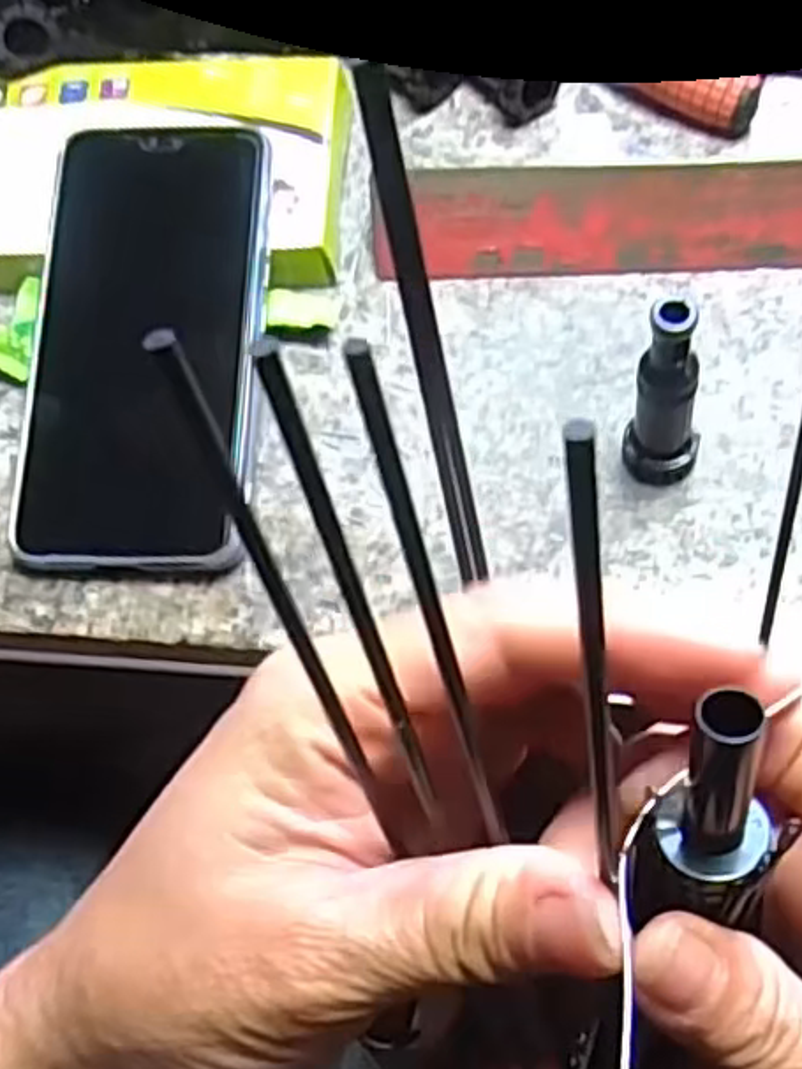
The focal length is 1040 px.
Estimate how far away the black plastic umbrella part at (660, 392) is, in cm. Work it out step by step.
Opposite edges: (663, 300), (657, 486)
Actual span across the line of sight: about 5.6 cm
Span in pixels = sqrt((663 - 657)^2 + (486 - 300)^2) = 186 px
Depth = focal length * actual span / span in pixels = 1040 * 5.6 / 186 = 31.3 cm
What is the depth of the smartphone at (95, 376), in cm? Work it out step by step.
Opposite edges: (168, 127), (126, 574)
Actual span across the line of sight: about 14.8 cm
Span in pixels = sqrt((168 - 126)^2 + (574 - 127)^2) = 449 px
Depth = focal length * actual span / span in pixels = 1040 * 14.8 / 449 = 34.3 cm
